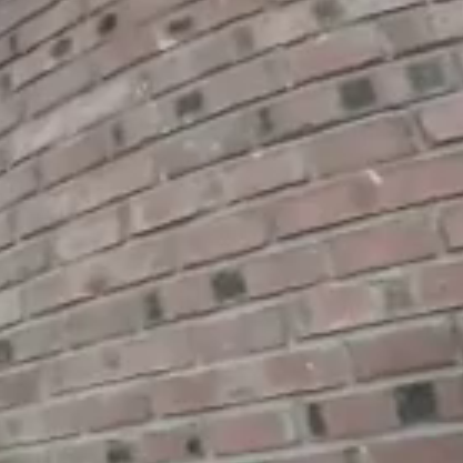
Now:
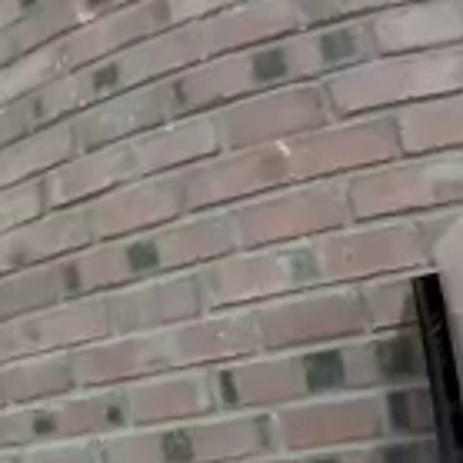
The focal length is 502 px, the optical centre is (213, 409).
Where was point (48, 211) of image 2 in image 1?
[129, 238]
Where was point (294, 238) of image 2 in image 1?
[386, 267]
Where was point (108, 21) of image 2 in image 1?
[189, 48]
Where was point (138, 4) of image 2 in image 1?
[220, 32]
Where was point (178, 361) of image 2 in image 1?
[263, 392]
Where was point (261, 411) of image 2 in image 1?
[350, 444]
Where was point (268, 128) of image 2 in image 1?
[357, 157]
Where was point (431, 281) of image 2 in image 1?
out of view
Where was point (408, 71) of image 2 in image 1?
out of view
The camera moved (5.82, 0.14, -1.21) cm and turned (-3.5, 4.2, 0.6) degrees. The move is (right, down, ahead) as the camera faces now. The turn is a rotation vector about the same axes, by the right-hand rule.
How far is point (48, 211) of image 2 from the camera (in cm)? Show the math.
Match in image 1: (129, 238)
Lens distortion: too large to triangulate
Estimated depth ≈ 61.6 cm
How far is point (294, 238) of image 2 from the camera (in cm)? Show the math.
Match in image 1: (386, 267)
Lens distortion: too large to triangulate
Estimated depth ≈ 53.5 cm
